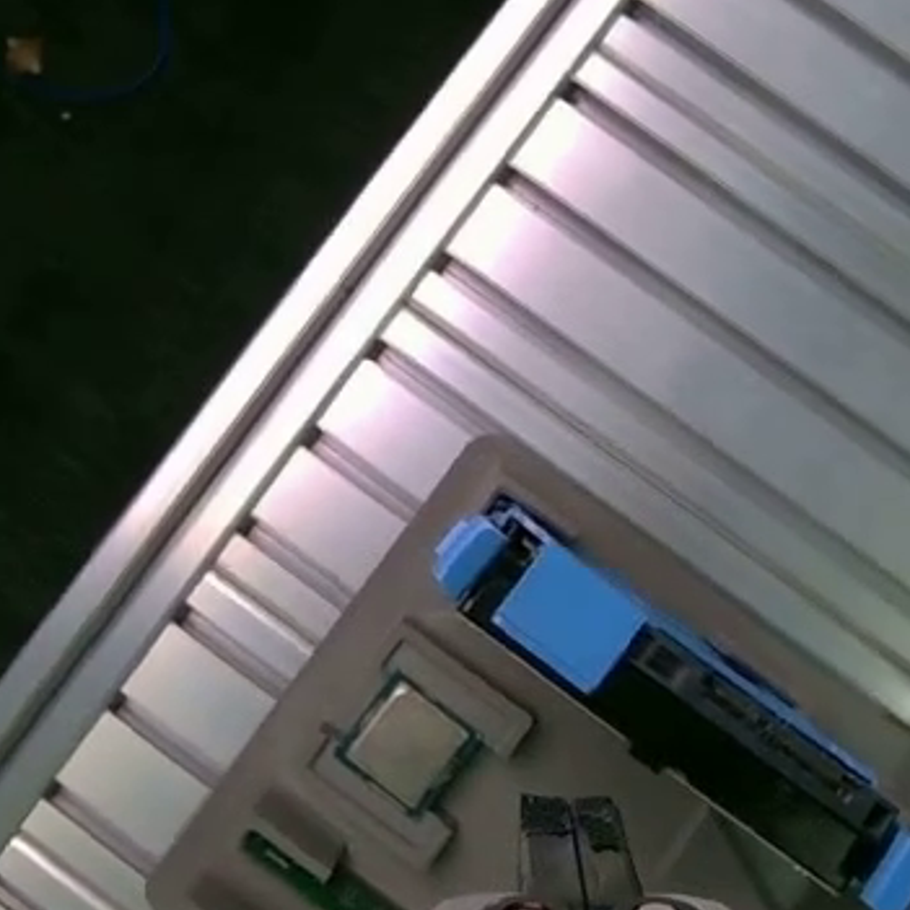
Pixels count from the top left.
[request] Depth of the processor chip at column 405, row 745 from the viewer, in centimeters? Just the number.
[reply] 34.8
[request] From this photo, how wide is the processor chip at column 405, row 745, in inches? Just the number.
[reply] 1.4
